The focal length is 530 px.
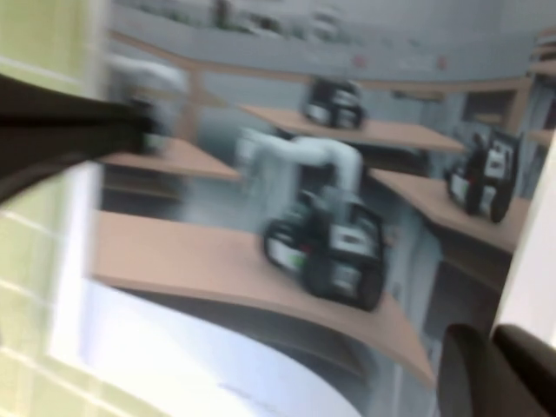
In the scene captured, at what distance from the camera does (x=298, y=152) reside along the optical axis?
0.682 ft

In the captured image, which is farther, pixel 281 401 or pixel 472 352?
pixel 281 401

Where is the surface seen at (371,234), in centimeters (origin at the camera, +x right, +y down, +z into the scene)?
(3.7, 0.5, 20.2)

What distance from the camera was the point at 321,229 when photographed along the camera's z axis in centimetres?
20.9

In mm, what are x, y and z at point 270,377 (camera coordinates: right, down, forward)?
(-2, 68, 227)

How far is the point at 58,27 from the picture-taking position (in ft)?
0.846

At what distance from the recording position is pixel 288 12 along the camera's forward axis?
20.1 cm

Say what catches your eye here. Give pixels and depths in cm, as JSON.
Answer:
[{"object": "printed desks", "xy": [234, 274], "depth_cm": 22.6}]

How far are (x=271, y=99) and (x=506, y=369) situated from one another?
14.3 cm

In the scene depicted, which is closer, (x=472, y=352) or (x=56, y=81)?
(x=472, y=352)

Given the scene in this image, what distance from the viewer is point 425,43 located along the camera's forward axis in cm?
18.6

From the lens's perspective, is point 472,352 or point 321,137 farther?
point 321,137

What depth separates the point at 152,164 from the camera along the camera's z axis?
23.4cm

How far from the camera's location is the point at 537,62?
0.175 metres

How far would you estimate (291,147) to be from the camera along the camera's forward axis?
0.209 m

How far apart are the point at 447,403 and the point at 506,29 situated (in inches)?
5.02

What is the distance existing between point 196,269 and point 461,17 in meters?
0.143
